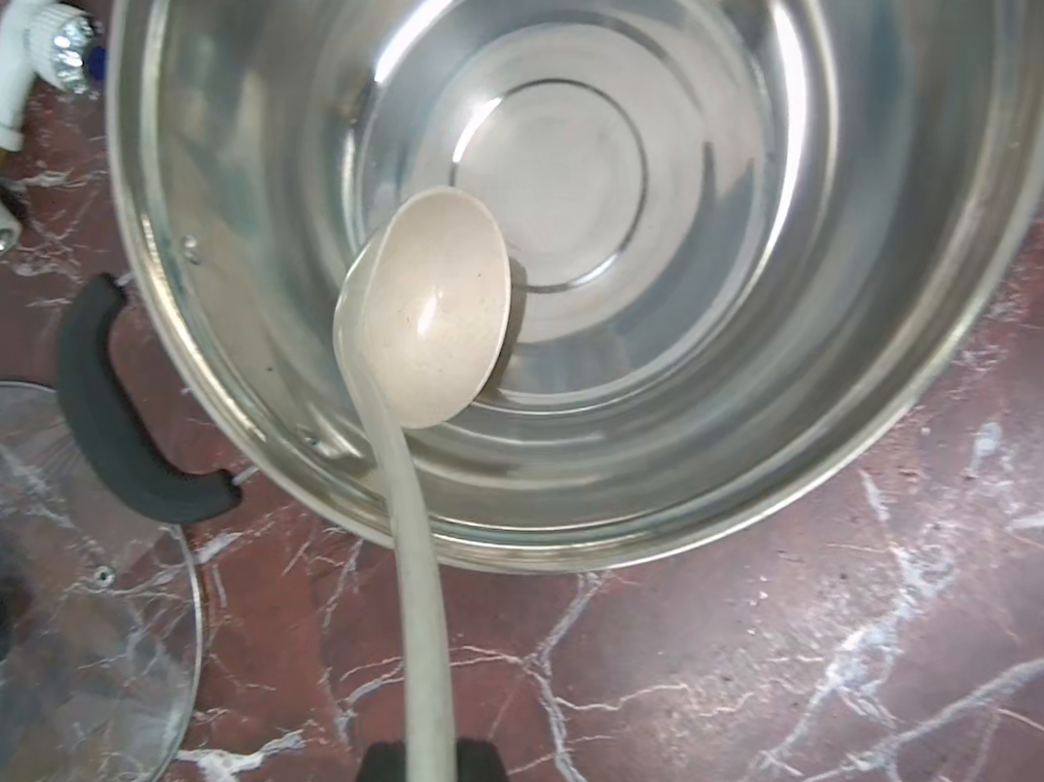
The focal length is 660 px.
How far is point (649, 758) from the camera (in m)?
0.296
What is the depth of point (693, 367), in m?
0.264
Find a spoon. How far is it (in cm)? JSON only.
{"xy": [419, 319], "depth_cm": 26.1}
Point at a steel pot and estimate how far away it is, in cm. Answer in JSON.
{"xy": [717, 36], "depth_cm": 26.7}
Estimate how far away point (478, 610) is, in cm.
31.3
